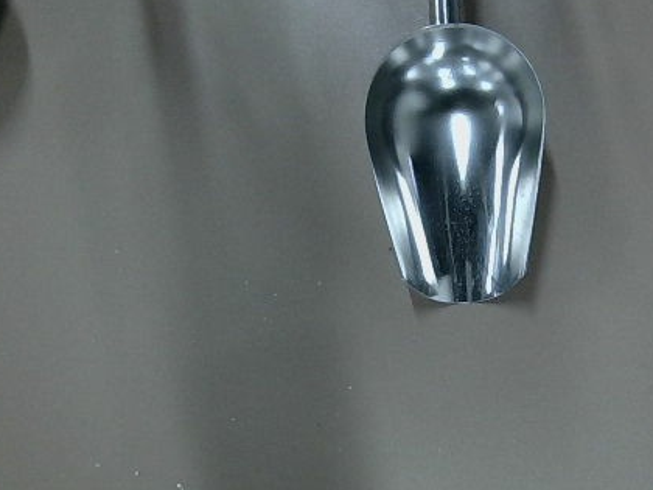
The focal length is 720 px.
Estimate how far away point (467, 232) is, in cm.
39.1
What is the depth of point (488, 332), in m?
0.409
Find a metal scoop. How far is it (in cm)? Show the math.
Position in the image: (456, 170)
Edges: (366, 111), (544, 111)
Span in the image = 544 - 366 = 178 px
Real span ≈ 9.5 cm
Depth = focal length * real span / span in the image = 720 * 9.5 / 178 = 38.4 cm
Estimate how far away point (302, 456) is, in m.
0.411
